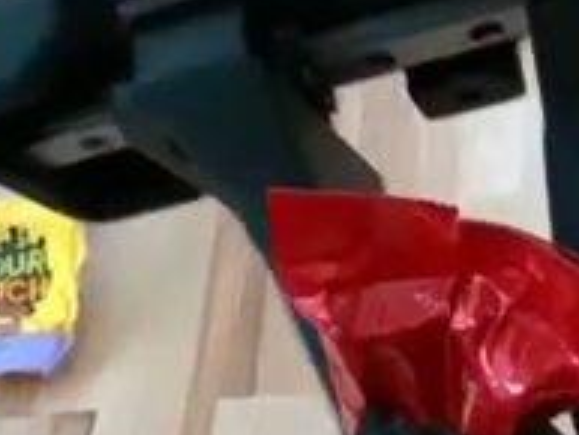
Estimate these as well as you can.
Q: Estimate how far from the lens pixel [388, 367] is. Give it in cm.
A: 10.9 centimetres
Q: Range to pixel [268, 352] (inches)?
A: 13.8 inches
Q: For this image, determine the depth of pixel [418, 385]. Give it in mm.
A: 108 millimetres
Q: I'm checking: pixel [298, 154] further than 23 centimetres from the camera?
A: no
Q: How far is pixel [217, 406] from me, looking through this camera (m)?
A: 0.336 metres
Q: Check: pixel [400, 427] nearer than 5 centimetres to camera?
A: no
